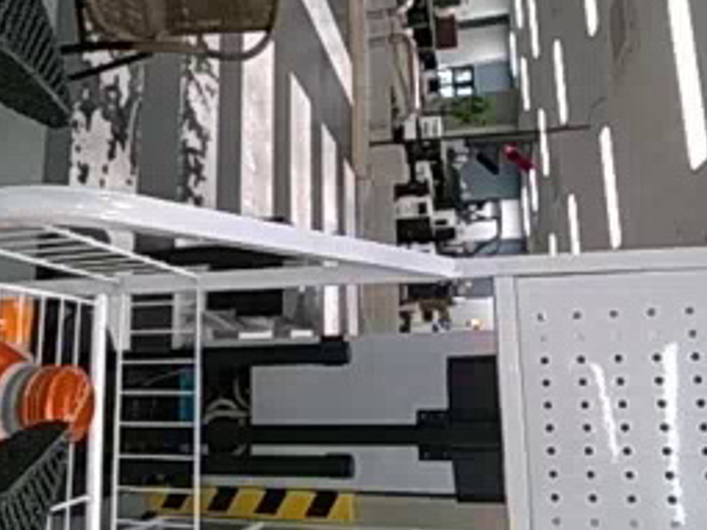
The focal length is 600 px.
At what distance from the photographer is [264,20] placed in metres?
1.729

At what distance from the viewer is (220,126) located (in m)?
3.073

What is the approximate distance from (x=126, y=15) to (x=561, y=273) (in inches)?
57.47

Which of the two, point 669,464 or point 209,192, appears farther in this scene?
point 209,192

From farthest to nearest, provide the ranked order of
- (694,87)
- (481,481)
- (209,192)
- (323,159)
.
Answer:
(323,159) > (694,87) > (209,192) > (481,481)

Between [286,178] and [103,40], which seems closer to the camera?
[103,40]

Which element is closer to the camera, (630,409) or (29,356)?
(29,356)

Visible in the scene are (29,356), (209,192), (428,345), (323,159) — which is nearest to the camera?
(29,356)

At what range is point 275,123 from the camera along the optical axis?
3974mm

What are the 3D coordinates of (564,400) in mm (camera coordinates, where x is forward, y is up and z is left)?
(433, -96, -147)

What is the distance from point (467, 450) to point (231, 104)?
2.479m

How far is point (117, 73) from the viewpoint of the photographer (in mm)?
2182

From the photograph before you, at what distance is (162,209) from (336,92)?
5.929m

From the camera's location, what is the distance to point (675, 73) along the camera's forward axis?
4294 mm

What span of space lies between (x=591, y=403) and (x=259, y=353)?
50.52 inches

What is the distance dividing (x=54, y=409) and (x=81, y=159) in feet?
6.133

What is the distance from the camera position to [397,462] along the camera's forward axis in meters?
1.824

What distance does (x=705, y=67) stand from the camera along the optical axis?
388.4 cm

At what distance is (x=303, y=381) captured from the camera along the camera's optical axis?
74.75 inches

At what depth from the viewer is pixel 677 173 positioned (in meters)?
4.291

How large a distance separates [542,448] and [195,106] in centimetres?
270.0

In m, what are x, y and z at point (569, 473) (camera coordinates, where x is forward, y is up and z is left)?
(0.424, -0.144, -0.148)

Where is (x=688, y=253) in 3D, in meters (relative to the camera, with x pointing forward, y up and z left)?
(0.432, 0.008, -0.231)
